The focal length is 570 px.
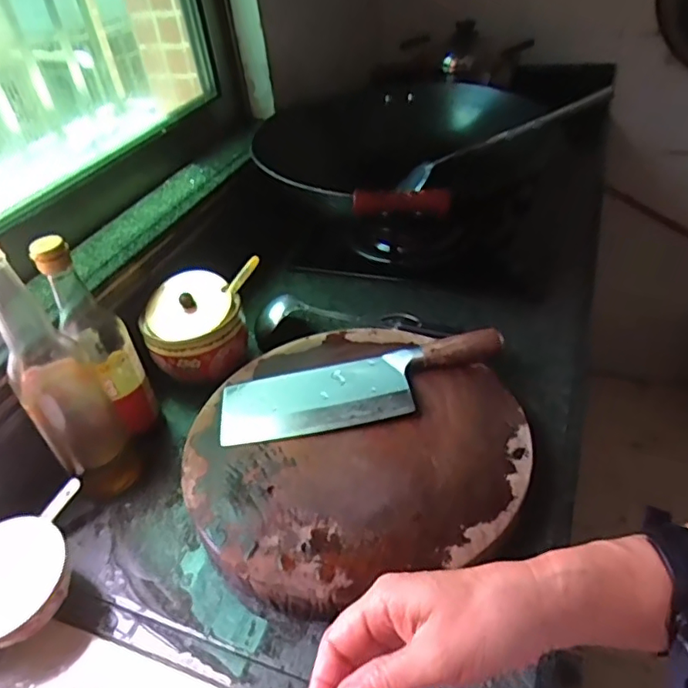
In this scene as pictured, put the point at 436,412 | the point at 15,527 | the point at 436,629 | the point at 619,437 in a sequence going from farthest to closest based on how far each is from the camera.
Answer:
1. the point at 619,437
2. the point at 436,412
3. the point at 15,527
4. the point at 436,629

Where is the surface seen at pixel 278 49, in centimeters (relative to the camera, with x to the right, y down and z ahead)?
(-12.3, -55.7, 107.6)

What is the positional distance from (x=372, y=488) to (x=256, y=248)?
18.47 inches

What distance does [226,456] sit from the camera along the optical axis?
577mm

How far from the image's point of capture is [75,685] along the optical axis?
463 millimetres

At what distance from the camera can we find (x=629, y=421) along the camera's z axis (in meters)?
1.71

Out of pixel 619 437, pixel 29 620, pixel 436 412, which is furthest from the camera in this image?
pixel 619 437

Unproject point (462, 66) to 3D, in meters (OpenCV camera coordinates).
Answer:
(0.223, -0.522, 1.071)

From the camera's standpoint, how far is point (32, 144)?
113.2cm

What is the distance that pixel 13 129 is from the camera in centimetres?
111.8

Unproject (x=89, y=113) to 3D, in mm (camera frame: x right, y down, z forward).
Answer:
(-560, -507, 1254)

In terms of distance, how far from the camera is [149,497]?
0.60 meters

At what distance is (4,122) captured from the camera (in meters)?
1.10

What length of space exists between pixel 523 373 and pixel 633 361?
4.088 ft

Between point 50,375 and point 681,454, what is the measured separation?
5.491 feet

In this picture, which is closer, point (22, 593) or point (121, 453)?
point (22, 593)

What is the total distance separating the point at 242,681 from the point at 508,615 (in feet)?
0.89

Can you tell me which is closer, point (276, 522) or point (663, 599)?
point (663, 599)

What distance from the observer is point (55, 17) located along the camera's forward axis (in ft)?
3.79

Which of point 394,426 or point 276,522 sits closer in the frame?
point 276,522

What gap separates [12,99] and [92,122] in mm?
157

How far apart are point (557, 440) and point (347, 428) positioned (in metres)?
0.23

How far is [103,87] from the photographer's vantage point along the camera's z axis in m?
1.30
